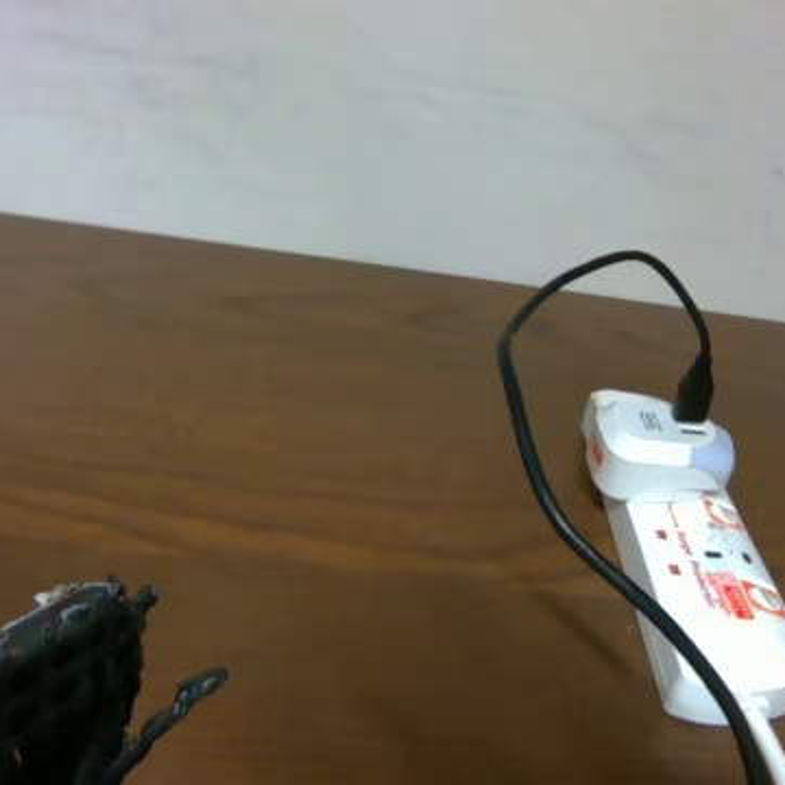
### Which way to the socket at pixel <722, 587> from the tool tip, left or right?
right

